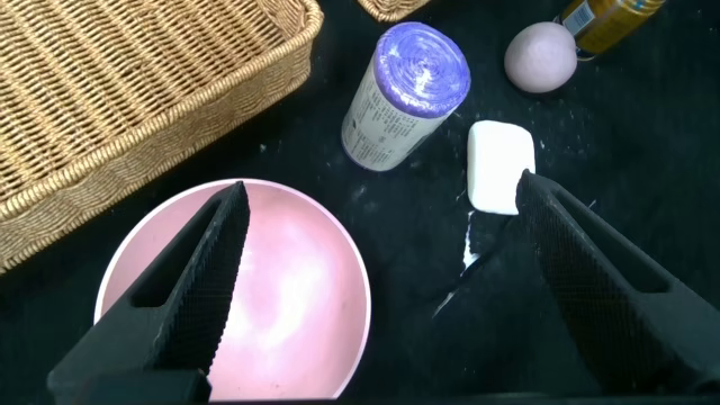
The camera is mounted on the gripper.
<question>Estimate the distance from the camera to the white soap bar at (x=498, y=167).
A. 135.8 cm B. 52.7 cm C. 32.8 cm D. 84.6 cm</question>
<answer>C.</answer>
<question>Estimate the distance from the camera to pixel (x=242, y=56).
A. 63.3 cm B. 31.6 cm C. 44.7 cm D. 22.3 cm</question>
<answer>B.</answer>
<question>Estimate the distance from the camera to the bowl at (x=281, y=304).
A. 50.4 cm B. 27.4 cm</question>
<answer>B.</answer>
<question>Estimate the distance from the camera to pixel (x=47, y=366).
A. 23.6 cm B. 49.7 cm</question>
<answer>A.</answer>
